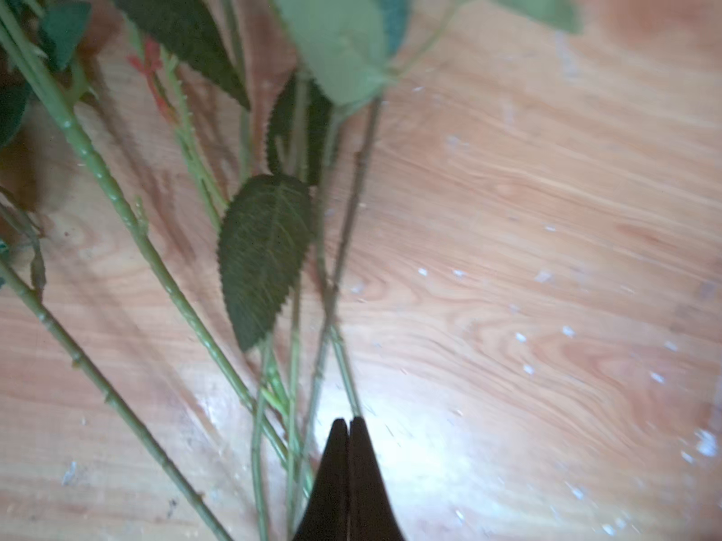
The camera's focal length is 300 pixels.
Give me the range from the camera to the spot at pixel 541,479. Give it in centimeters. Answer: 18.1 centimeters.
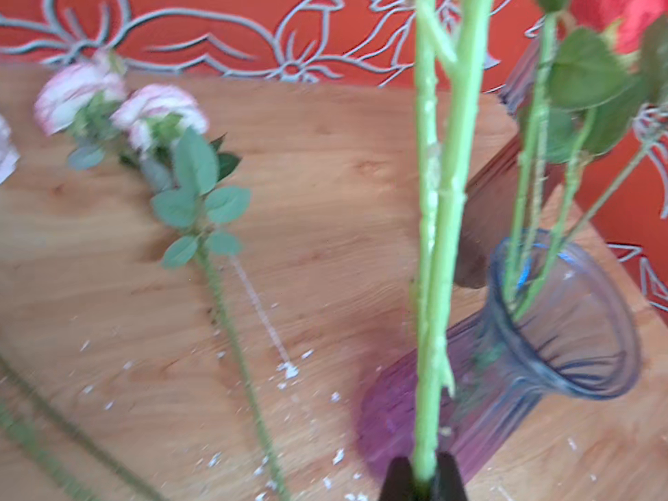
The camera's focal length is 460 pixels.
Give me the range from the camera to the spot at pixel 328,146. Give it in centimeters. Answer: 59.2 centimeters.
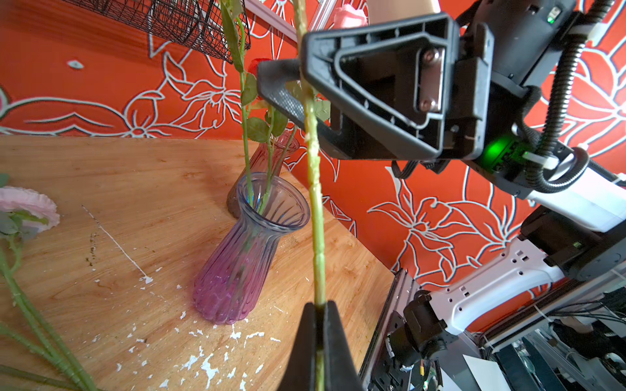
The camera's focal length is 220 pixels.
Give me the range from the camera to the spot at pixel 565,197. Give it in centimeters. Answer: 23.4 centimeters.
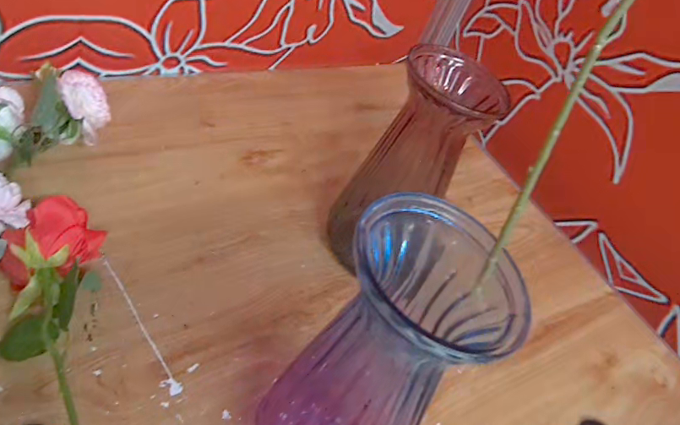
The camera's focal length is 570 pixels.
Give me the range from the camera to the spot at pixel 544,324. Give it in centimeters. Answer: 65.9 centimeters.
